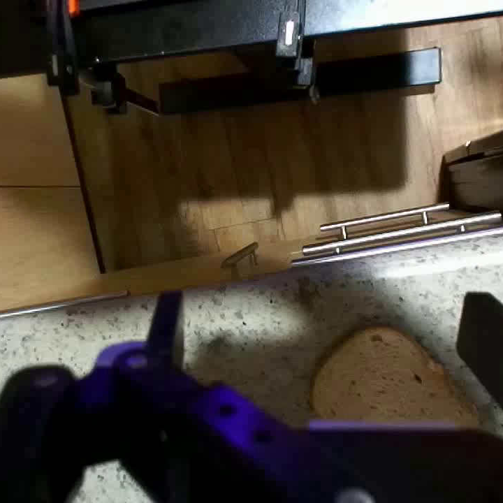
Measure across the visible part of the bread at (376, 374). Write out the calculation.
Real span ~ 8.9 cm
Edges: (314, 371), (453, 378)
Span in the image = sqrt((453 - 314)**2 + (378 - 371)**2) = 139 px
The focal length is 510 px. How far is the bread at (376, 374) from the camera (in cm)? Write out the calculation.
Distance = focal length * real span / span in the image = 510 * 8.9 / 139 = 32.7 cm
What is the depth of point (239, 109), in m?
1.233
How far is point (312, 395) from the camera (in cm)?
36.0
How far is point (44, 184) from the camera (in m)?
1.134
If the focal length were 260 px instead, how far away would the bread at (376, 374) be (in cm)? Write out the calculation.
Distance = focal length * real span / span in the image = 260 * 8.9 / 139 = 16.6 cm
